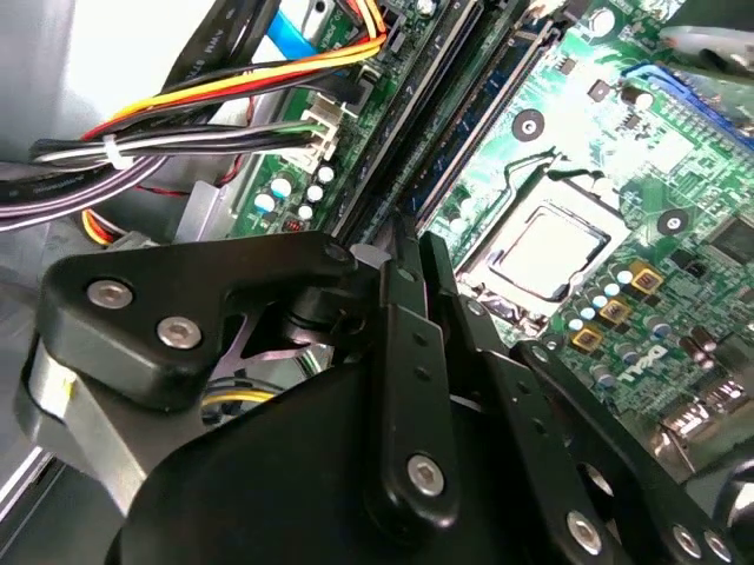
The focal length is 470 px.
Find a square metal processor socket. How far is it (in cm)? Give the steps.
Pixel: (559, 232)
Endpoints: (504, 300), (589, 193)
Apparent size = sqrt((589 - 504)**2 + (300 - 193)**2) = 137 px
True size ~ 5.6 cm
Distance = focal length * true size / apparent size = 470 * 5.6 / 137 = 19.2 cm
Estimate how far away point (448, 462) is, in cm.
6.6
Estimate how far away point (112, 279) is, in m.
0.074
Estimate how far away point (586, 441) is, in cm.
9.9
